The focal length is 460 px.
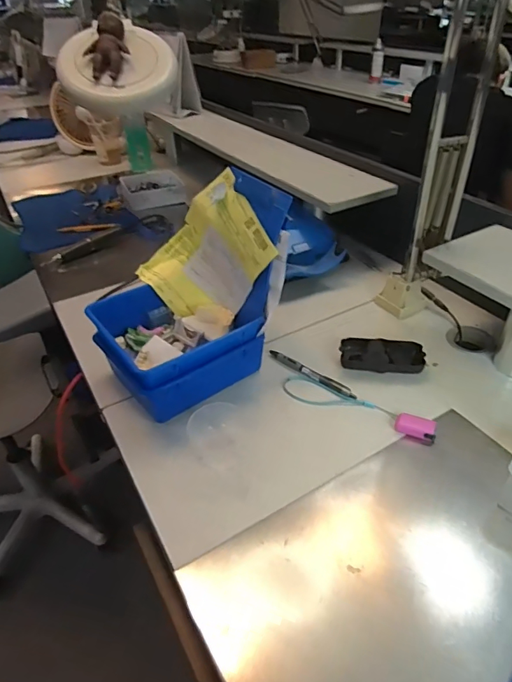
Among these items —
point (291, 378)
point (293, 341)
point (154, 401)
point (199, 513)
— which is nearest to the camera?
point (199, 513)

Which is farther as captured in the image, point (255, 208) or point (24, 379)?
point (24, 379)

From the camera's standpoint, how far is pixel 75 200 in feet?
3.813

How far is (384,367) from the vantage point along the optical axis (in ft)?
1.980

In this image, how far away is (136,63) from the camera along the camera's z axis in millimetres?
893

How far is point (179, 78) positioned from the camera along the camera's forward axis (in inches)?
48.24

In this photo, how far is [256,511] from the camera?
0.466m

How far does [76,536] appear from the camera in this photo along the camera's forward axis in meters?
1.315

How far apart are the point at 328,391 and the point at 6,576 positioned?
1.165 meters

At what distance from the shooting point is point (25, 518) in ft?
4.366

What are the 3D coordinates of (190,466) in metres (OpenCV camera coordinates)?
(-0.071, 0.139, 0.513)

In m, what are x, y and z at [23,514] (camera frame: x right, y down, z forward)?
(-0.658, 0.495, 1.344)

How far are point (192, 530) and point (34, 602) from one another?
3.604 ft

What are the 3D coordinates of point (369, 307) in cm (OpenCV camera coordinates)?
(18.6, -5.5, 74.0)

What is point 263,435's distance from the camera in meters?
0.542

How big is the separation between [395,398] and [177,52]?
1.089 metres

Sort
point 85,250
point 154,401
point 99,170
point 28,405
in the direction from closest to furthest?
point 154,401, point 85,250, point 28,405, point 99,170

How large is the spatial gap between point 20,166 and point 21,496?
1.034m

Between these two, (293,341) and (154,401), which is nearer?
(154,401)

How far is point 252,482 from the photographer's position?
496mm

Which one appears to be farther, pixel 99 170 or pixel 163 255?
pixel 99 170

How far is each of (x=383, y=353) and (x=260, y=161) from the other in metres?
0.964

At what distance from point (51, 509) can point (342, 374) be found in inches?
43.22
